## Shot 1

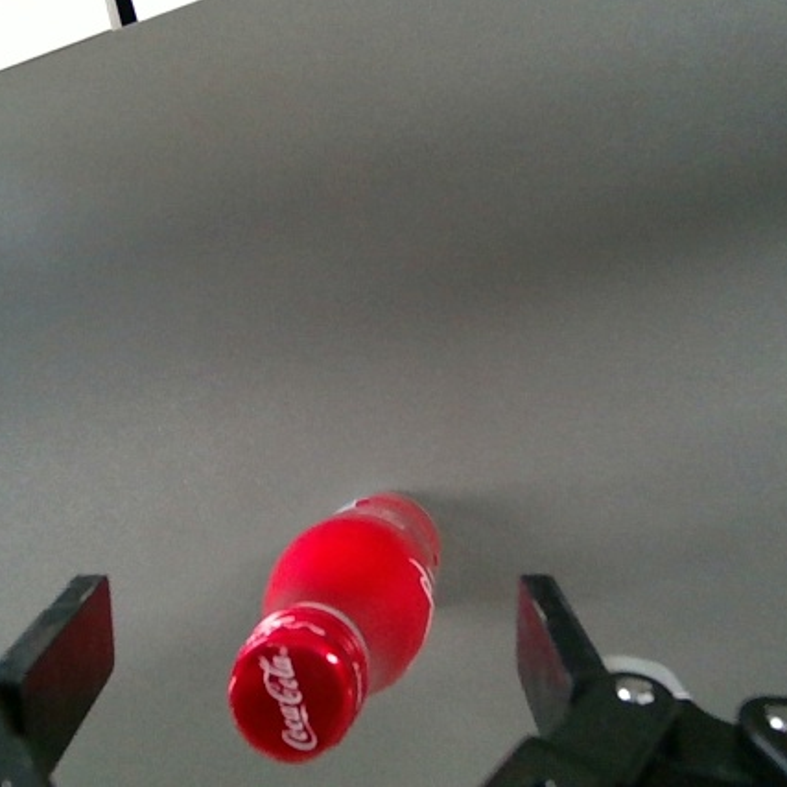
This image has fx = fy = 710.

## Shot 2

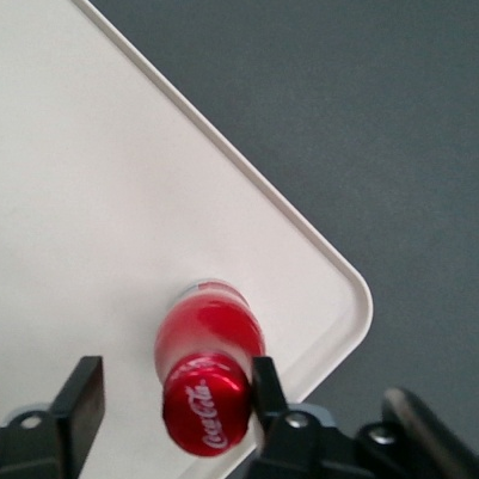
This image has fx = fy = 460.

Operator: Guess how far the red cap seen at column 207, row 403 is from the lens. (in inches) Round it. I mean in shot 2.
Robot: 5 in
